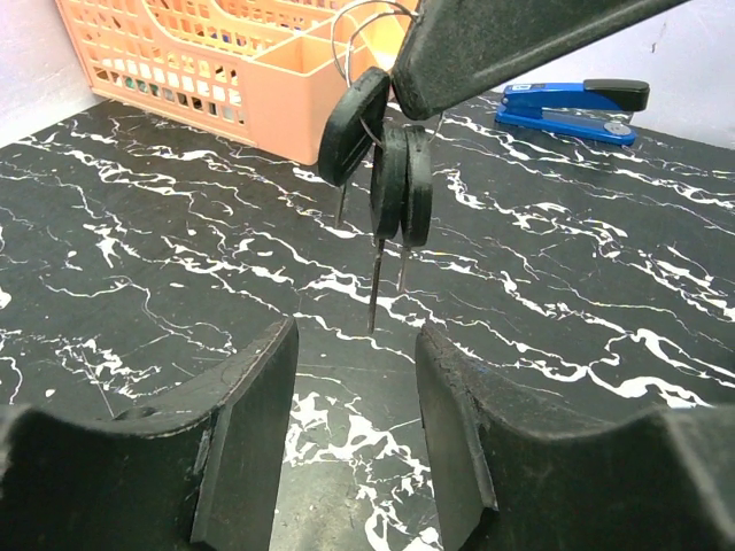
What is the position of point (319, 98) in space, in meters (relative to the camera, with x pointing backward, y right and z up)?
(-0.406, -0.036, 0.163)

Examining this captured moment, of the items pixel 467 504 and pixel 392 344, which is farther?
pixel 392 344

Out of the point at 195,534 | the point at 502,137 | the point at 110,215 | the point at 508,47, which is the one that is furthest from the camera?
the point at 502,137

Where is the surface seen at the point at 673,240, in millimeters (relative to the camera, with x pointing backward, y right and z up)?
(-380, 269, 33)

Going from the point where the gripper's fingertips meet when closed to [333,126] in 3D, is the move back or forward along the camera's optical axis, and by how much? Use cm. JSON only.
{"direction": "back", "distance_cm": 5.1}

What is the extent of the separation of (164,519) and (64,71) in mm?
603

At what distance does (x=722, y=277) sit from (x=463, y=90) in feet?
1.21

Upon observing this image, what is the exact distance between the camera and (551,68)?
22.19 inches

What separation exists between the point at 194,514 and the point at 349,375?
8.59 inches

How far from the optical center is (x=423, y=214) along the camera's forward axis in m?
0.10

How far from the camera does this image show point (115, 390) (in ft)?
0.87

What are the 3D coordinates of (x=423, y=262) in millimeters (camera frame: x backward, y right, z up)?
(-351, 50, 13)

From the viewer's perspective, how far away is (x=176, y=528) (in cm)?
6.0

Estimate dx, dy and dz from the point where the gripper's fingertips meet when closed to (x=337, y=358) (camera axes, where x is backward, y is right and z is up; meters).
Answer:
(-0.138, -0.012, -0.032)

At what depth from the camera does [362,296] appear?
0.32 m

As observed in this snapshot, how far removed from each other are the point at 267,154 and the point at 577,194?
0.30 metres

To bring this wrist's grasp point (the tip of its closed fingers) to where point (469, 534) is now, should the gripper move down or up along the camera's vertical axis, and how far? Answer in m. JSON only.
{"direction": "down", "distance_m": 0.024}

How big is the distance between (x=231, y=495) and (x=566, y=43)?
0.11 meters

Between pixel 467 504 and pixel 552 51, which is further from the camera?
pixel 552 51

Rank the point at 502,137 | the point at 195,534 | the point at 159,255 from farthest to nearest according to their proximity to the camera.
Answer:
the point at 502,137 > the point at 159,255 > the point at 195,534

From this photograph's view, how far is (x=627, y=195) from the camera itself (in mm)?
424

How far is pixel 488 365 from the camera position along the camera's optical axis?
28.7 centimetres

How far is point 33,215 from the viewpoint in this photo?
377 millimetres

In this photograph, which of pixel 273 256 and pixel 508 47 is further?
pixel 273 256

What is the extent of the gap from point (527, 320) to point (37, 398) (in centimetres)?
31.3

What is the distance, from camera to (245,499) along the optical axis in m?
0.09

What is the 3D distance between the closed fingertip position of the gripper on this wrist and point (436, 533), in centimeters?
13.2
